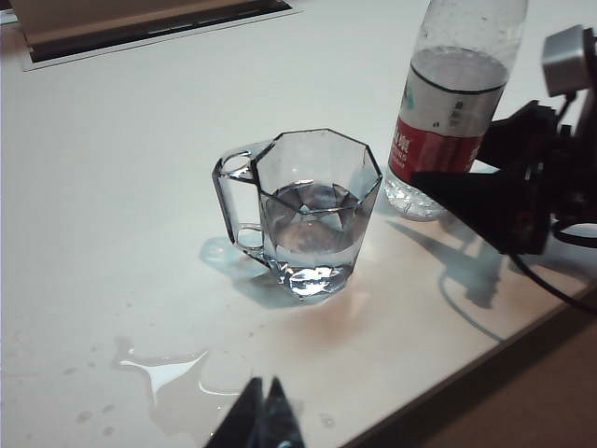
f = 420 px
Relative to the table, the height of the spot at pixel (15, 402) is 0.0 cm.
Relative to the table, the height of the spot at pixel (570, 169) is 9.0 cm.
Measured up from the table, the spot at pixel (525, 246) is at 6.0 cm.
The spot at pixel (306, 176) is 6.9 cm above the table.
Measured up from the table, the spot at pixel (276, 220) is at 8.2 cm.
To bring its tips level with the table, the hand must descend 17.7 cm.
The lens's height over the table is 27.3 cm.
